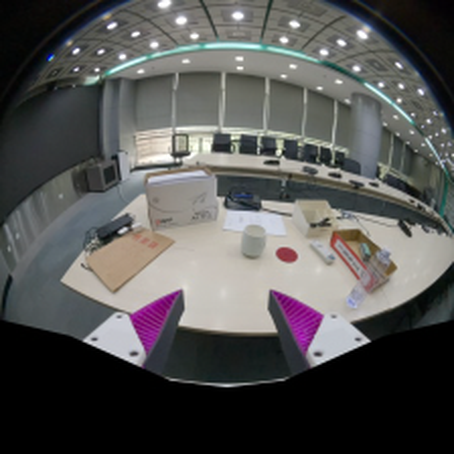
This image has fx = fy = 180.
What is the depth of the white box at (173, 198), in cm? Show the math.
True span ≈ 29.5 cm
Opposite edges: (148, 202), (215, 193)
Span in pixels = √((215 - 148)² + (202 - 193)²) = 68 px
Distance from the camera = focal length × true span / span in pixels = 180 × 29.5 / 68 = 78.1 cm
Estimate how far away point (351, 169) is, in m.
3.03
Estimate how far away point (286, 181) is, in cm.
246.7
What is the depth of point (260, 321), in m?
0.43
